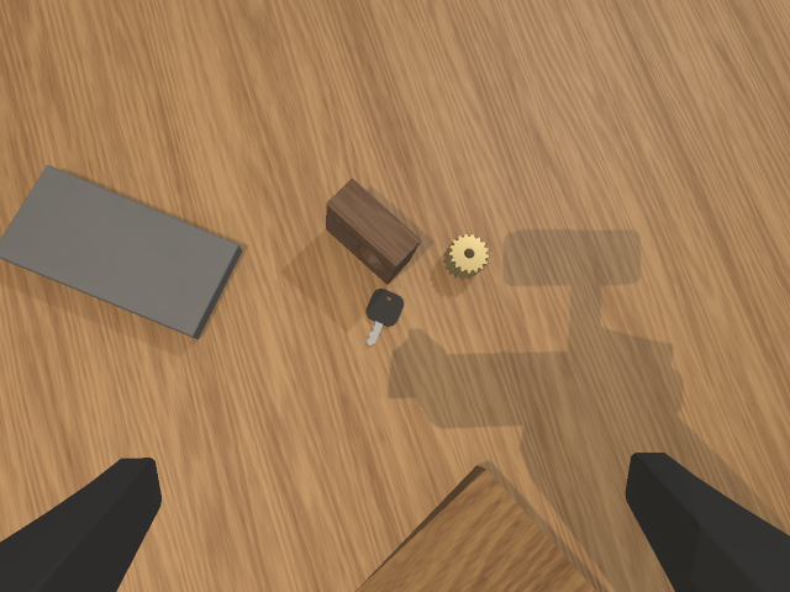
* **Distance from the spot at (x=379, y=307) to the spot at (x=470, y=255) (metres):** 0.080
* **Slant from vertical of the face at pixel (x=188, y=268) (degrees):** 90
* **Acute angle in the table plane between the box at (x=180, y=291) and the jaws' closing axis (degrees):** 22
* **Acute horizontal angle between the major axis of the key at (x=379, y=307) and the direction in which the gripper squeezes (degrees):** 67
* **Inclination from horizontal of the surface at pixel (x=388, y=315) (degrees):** 0
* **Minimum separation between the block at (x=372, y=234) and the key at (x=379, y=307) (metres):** 0.005
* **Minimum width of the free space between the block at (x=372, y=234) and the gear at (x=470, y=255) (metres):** 0.026
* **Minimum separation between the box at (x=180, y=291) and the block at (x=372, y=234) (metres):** 0.064
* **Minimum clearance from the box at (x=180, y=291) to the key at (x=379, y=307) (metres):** 0.100
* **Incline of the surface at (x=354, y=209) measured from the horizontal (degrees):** 0
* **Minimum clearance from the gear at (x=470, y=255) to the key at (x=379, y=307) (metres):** 0.042
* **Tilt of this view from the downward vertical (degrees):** 14
